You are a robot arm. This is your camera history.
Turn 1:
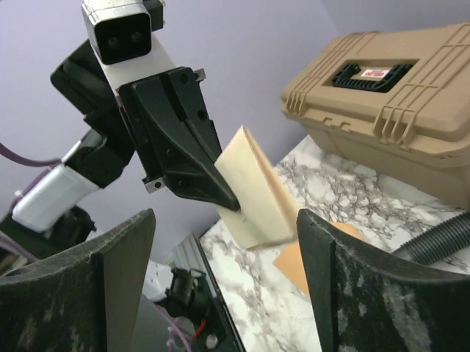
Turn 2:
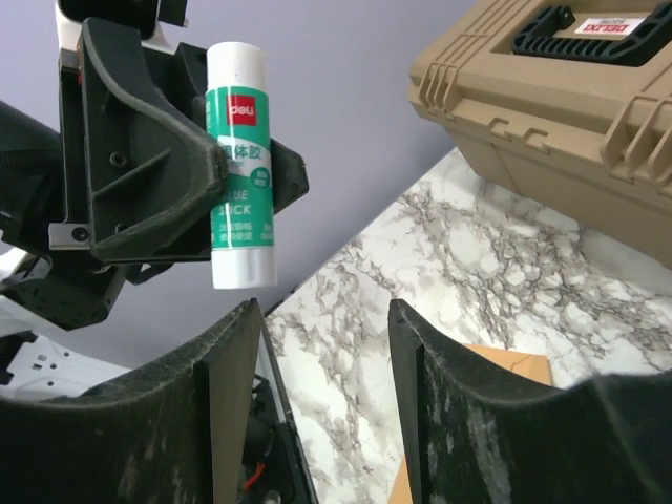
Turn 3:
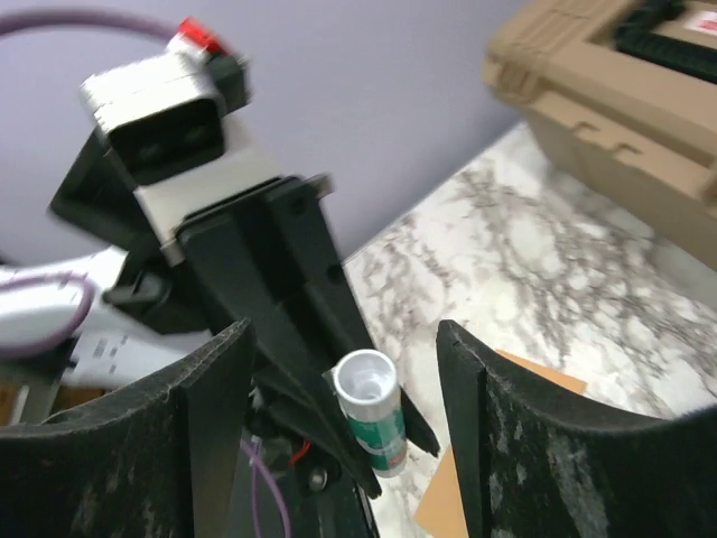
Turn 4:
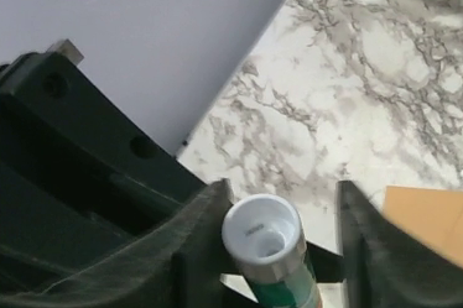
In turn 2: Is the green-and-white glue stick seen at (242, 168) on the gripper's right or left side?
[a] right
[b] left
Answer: [b]
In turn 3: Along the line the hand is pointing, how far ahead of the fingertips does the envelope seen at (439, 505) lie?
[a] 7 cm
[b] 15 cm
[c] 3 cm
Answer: [c]
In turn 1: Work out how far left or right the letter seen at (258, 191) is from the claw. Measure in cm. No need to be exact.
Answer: Right: 2 cm.
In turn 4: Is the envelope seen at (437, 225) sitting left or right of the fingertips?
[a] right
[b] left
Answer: [a]
